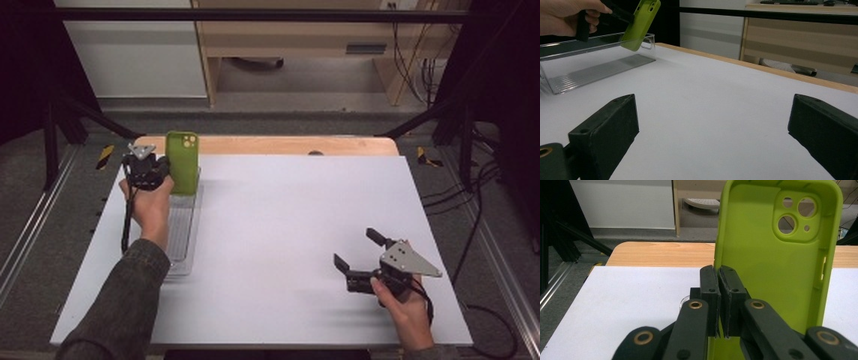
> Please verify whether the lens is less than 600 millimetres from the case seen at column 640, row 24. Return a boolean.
True
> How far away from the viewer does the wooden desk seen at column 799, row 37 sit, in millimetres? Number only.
1232
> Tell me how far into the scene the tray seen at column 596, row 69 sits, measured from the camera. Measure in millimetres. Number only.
353
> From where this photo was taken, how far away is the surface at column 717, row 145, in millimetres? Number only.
206
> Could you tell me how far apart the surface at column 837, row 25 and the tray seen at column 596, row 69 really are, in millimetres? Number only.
1403
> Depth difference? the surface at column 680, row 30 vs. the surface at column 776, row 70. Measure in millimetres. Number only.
1352
